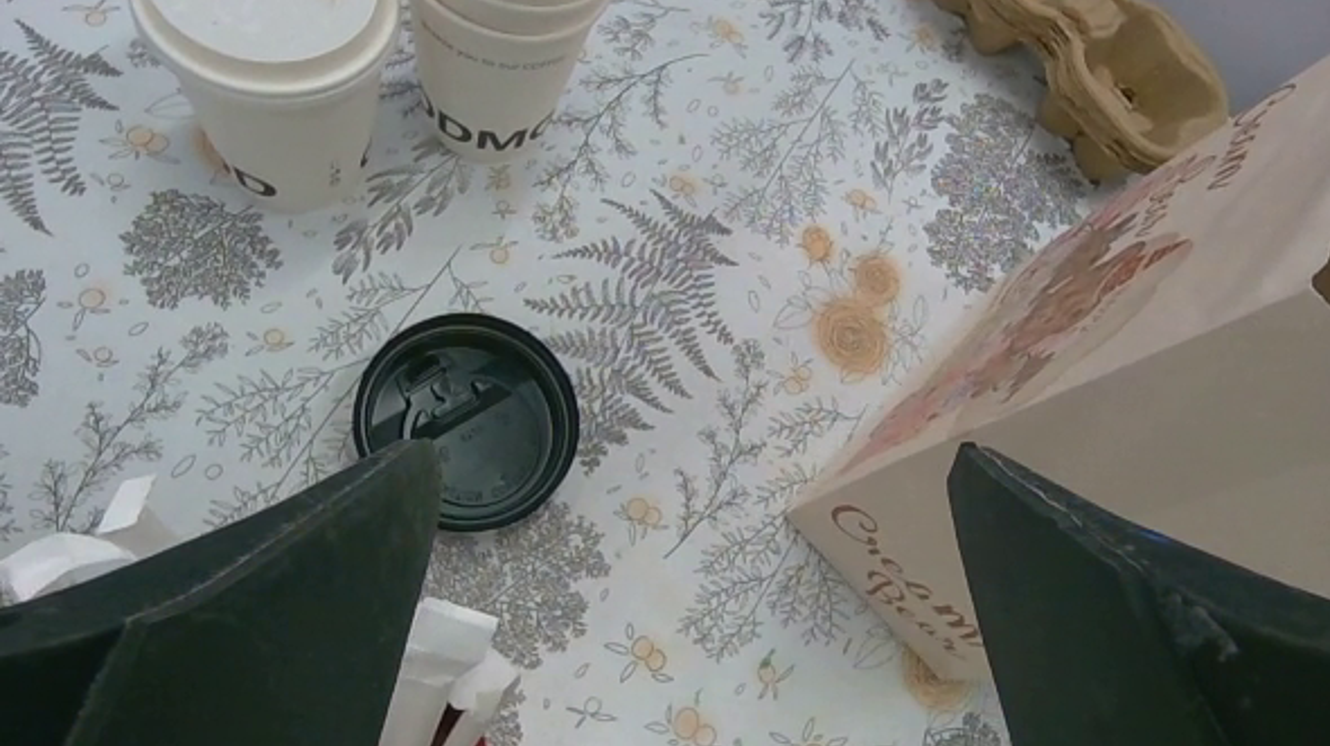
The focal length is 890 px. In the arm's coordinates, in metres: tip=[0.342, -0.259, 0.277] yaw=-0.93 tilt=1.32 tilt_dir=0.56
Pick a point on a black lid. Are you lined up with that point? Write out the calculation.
Black lid: at (467, 384)
Going straight down, the gripper lands at: (510, 642)
Offset right in the picture ≈ -0.030 m
Offset up in the picture ≈ 0.104 m
Picture right, in the arm's axes = (cos(yaw), sin(yaw)) = (cos(-0.93), sin(-0.93)) = (0.598, -0.802)
Picture up, in the arm's axes = (-sin(yaw), cos(yaw)) = (0.802, 0.598)
Move = offset right · picture right + offset up · picture up = -0.030 · (0.598, -0.802) + 0.104 · (0.802, 0.598) = (0.065, 0.086) m
Goal = tip + move = (0.342, -0.259) + (0.065, 0.086) = (0.407, -0.173) m
Distance to move = √(0.065² + 0.086²) = 0.108 m
Lined up (within 0.02 m)? 0.108 ≥ 0.02, so no
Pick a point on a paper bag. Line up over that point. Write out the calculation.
Paper bag: at (1213, 359)
Going straight down, the gripper lands at: (510, 642)
Offset right in the picture ≈ 0.132 m
Offset up in the picture ≈ 0.042 m
Picture right, in the arm's axes = (cos(yaw), sin(yaw)) = (cos(-0.93), sin(-0.93)) = (0.598, -0.802)
Picture up, in the arm's axes = (-sin(yaw), cos(yaw)) = (0.802, 0.598)
Move = offset right · picture right + offset up · picture up = 0.132 · (0.598, -0.802) + 0.042 · (0.802, 0.598) = (0.113, -0.081) m
Goal = tip + move = (0.342, -0.259) + (0.113, -0.081) = (0.455, -0.340) m
Distance to move = √(0.113² + (-0.081)²) = 0.139 m
Lined up already (within 0.02 m)? 0.139 ≥ 0.02, so no
